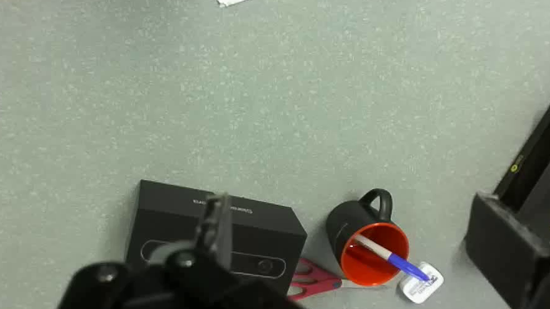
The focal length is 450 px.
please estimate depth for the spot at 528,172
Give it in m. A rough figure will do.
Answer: 0.64 meters
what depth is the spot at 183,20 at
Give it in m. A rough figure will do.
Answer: 0.50 meters
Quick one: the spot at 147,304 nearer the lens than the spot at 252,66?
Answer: Yes
